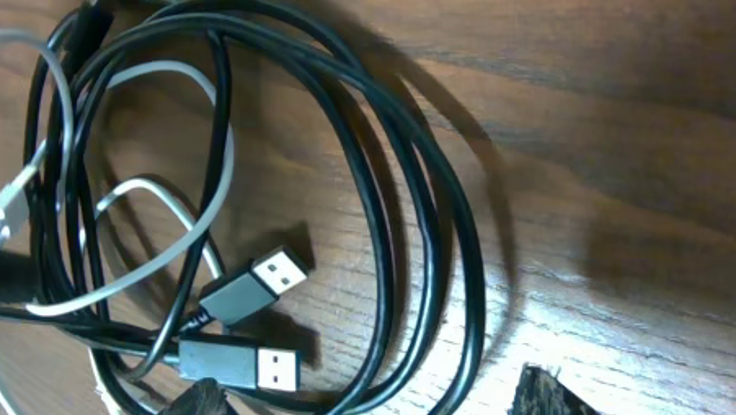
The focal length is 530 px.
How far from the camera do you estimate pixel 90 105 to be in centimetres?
18.4

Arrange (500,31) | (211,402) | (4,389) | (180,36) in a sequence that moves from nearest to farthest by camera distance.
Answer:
(211,402) < (500,31) < (180,36) < (4,389)

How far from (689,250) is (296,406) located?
0.114 meters

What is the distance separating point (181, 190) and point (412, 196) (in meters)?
0.091

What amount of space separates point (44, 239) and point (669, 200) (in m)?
0.198

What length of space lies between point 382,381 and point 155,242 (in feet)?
0.333

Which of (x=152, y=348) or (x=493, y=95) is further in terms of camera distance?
(x=152, y=348)

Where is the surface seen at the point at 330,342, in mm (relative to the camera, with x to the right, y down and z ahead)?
(-11, 40, 156)

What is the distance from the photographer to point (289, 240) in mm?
160

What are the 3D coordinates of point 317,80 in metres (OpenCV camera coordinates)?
(-0.014, -0.034, 0.145)

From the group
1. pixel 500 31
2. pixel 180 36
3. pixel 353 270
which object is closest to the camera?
pixel 500 31

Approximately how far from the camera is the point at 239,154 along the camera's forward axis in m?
0.168

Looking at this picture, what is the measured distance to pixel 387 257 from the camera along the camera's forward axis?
13.7 centimetres

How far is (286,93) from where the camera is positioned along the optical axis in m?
0.156

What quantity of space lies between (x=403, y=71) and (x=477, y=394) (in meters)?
0.084

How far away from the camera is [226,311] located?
15.8 cm

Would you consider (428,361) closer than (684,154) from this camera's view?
No

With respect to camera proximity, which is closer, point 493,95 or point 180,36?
point 493,95

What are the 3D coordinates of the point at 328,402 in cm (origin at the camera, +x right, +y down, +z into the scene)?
(-1.2, 6.0, 15.8)

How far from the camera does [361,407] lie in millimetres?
145

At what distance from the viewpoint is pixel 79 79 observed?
181 mm

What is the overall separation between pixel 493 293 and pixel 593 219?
2.9 cm

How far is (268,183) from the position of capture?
6.41 inches
